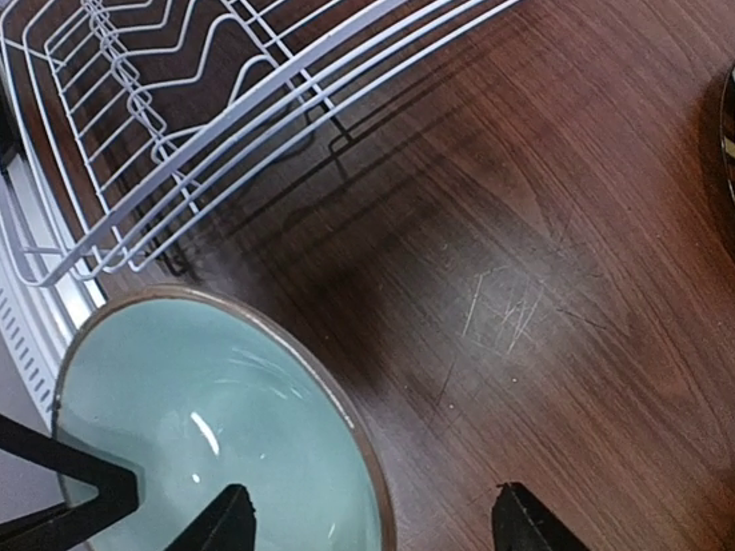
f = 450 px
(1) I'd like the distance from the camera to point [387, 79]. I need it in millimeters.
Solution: Somewhere near 289 mm.
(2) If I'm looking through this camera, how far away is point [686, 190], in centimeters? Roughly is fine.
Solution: It's roughly 26 cm from the lens.
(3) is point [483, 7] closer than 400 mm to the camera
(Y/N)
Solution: Y.
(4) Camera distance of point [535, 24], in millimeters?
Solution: 279 mm or so.
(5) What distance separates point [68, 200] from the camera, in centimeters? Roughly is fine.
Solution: It's about 32 cm away.
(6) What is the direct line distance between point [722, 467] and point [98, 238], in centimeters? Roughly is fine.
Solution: That's roughly 42 cm.
